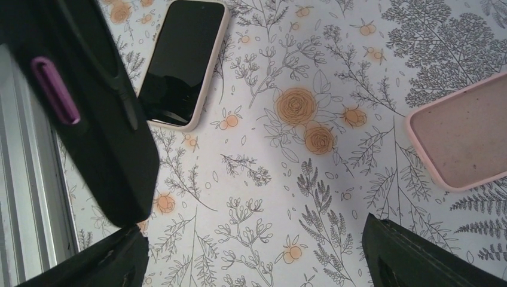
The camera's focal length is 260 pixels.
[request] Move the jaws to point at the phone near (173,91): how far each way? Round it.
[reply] 4 inches to the left, 0 inches up
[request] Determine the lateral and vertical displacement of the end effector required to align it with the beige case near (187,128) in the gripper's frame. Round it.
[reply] 3 inches to the left, 1 inch down
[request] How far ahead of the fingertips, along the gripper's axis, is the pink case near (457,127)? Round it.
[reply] roughly 5 inches
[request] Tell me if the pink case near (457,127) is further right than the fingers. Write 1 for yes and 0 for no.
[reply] 1
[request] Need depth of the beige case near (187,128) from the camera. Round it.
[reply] roughly 10 inches
